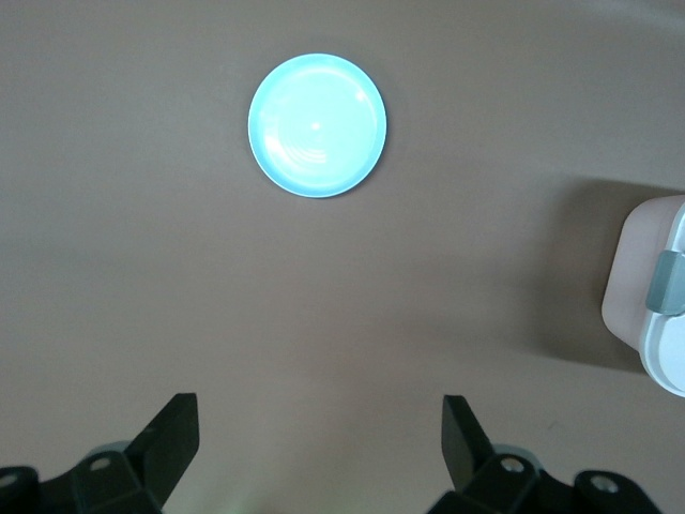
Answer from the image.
Checking: how far is pixel (578, 189) from my camera right now?
about 0.556 meters
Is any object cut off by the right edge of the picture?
Yes, an object is partly cut off by the right edge.
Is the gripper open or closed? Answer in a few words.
The gripper is open.
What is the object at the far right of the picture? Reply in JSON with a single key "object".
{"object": "white container with a grey-blue latch"}
Say whether pixel (316, 253) is located less than 0.5 meters from the camera that shot this.
no
